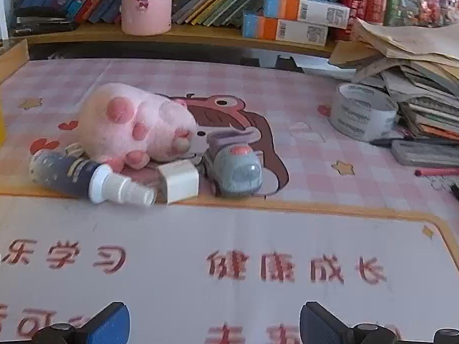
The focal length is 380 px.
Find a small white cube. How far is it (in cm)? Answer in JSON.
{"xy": [179, 182], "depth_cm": 29.8}
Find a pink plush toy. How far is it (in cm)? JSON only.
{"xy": [136, 126], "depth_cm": 30.0}
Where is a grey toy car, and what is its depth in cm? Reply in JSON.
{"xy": [234, 172], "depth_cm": 29.9}
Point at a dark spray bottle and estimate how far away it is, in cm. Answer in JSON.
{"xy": [75, 174], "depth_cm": 28.6}
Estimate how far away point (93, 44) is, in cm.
60.9
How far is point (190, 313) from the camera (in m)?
0.234
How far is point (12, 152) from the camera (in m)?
0.355
